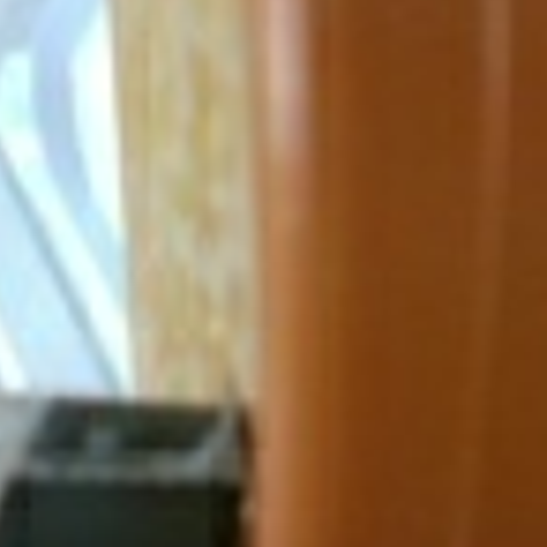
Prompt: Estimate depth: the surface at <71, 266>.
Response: The depth is 14.8 cm.

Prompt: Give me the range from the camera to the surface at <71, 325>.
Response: About 14.2 cm from the camera.

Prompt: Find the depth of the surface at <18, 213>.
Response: 15.6 cm.

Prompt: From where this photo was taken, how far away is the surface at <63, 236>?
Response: Roughly 15.2 cm from the viewpoint.

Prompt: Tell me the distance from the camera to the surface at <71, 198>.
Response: Maybe 15.5 cm.

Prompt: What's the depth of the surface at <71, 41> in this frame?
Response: About 15.1 cm.

